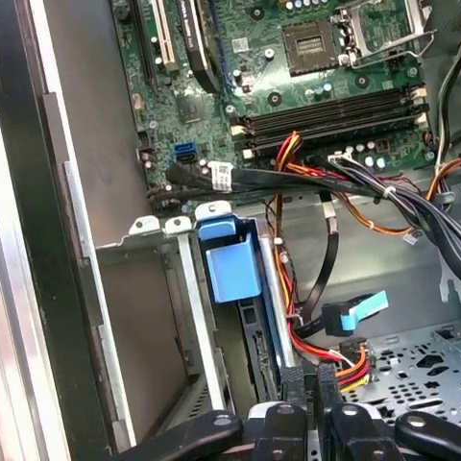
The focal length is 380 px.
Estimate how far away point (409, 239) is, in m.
0.334
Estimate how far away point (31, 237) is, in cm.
16.6
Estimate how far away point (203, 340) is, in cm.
18.5
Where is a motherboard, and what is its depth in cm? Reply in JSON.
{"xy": [227, 76], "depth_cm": 31.1}
